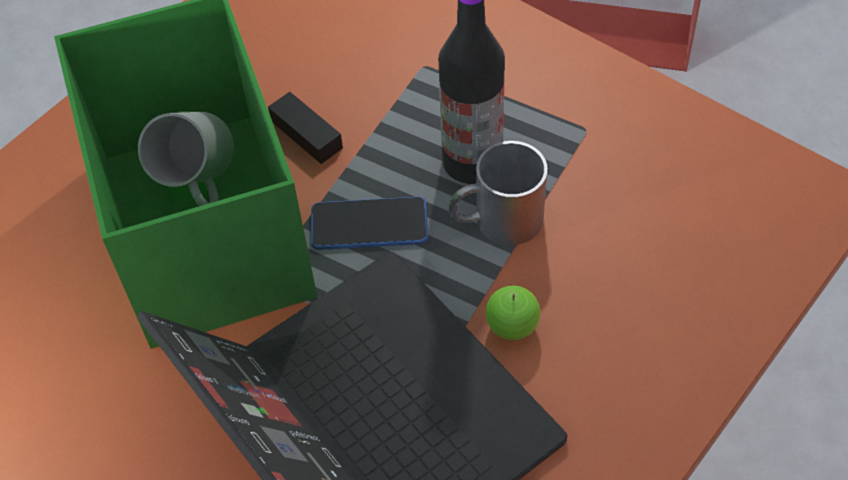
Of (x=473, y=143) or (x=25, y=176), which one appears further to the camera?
(x=25, y=176)

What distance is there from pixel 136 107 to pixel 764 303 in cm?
79.0

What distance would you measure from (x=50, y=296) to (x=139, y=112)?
0.25 meters

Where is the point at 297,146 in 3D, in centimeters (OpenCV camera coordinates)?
(-16.2, -12.0, 158.2)

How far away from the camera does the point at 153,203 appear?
1.53 metres

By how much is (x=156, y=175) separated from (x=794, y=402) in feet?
4.43

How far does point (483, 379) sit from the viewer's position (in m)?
1.36

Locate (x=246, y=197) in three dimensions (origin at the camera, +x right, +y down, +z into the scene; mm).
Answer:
(-181, -43, 1261)

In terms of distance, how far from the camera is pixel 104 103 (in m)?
1.50

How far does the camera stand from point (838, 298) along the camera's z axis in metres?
2.37

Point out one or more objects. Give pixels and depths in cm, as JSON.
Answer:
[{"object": "mug", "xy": [507, 177], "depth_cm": 149.9}, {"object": "block", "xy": [305, 127], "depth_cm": 156.2}]

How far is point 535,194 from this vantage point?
141.3 cm

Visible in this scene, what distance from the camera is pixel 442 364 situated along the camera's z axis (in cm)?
137.7

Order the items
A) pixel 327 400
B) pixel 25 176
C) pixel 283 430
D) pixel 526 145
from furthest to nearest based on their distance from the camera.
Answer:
pixel 25 176 → pixel 526 145 → pixel 327 400 → pixel 283 430

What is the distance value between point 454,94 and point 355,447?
0.41m

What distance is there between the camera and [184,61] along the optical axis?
1492 millimetres

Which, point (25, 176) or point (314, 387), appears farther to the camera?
point (25, 176)

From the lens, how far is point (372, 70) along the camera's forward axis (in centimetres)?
165.3
